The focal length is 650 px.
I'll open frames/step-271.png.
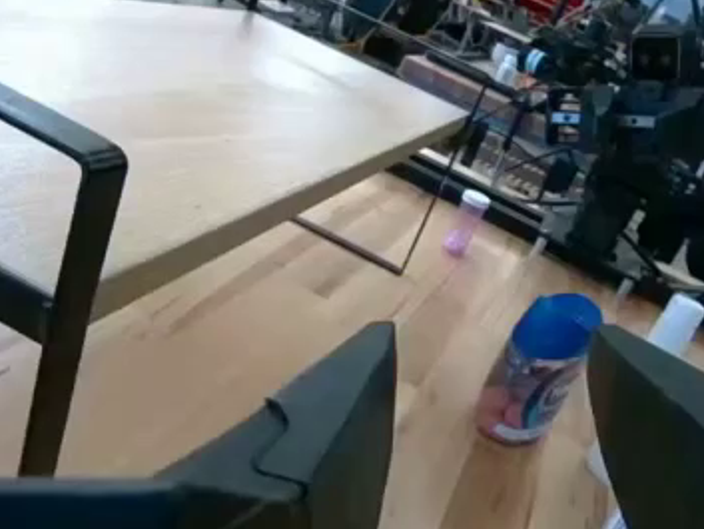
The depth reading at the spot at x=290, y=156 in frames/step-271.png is 0.262m.
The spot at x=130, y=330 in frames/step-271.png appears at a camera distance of 0.375m.
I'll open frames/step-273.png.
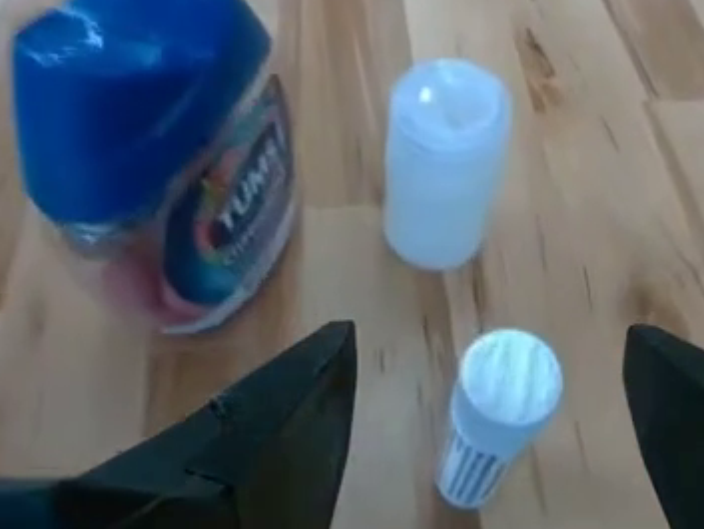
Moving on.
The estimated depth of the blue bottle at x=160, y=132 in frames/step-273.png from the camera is 0.135m.
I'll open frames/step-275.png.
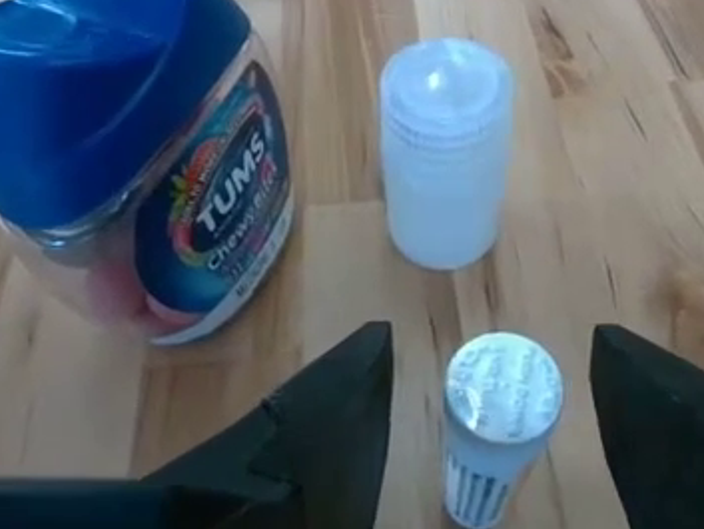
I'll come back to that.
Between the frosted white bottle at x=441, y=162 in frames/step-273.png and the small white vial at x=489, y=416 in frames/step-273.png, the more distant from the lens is the frosted white bottle.
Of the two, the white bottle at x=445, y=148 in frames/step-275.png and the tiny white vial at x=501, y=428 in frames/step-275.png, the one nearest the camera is the tiny white vial.
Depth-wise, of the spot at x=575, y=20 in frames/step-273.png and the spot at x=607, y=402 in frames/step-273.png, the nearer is the spot at x=607, y=402 in frames/step-273.png.
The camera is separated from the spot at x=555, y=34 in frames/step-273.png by 0.264m.
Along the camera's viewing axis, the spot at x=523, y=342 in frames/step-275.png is 0.099m out.
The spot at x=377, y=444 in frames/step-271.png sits 0.087m from the camera.
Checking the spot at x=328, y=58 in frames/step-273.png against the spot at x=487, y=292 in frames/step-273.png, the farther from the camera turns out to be the spot at x=328, y=58 in frames/step-273.png.
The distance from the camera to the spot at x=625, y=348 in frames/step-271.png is 0.089m.
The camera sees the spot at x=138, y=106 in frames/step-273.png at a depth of 0.131m.
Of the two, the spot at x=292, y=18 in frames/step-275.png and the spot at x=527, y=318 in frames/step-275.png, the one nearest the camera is the spot at x=527, y=318 in frames/step-275.png.
